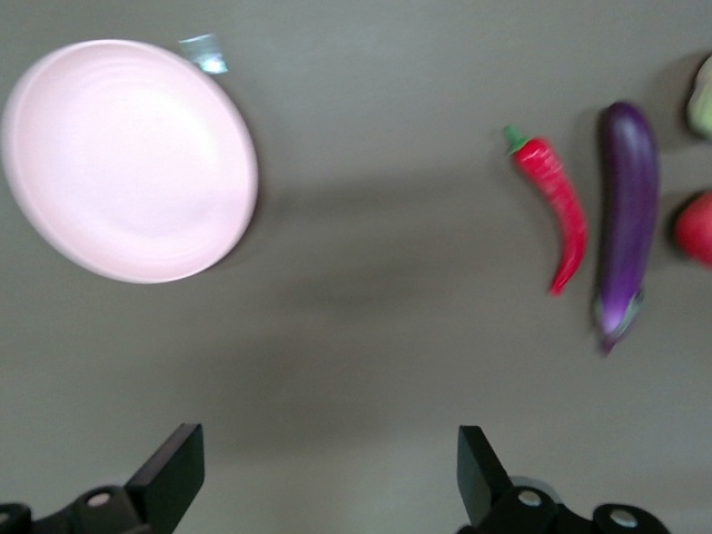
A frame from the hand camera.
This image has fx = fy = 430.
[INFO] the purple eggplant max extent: 22 centimeters
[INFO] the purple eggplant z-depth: 36 centimeters
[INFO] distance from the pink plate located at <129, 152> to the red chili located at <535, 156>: 35 centimeters
